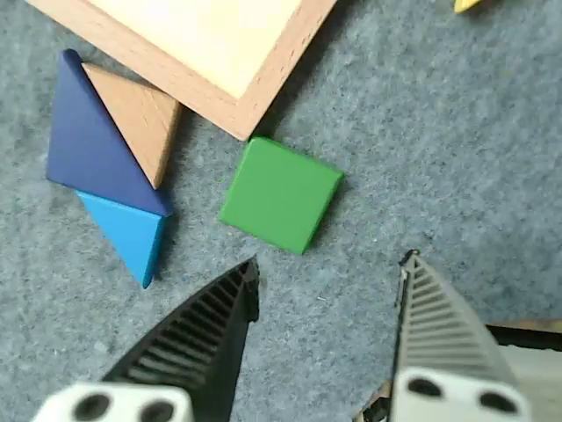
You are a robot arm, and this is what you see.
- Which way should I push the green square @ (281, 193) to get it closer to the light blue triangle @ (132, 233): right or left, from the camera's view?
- Left
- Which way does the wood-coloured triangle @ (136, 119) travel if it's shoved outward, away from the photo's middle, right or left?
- Left
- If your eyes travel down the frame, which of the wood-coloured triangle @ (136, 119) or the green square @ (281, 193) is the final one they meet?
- The green square
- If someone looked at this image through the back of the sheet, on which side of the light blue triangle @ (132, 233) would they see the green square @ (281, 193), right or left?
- Left
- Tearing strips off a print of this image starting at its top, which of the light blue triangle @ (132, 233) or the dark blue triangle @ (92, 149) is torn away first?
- The dark blue triangle
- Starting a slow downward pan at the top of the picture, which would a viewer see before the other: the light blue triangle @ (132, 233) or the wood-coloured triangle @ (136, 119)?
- The wood-coloured triangle
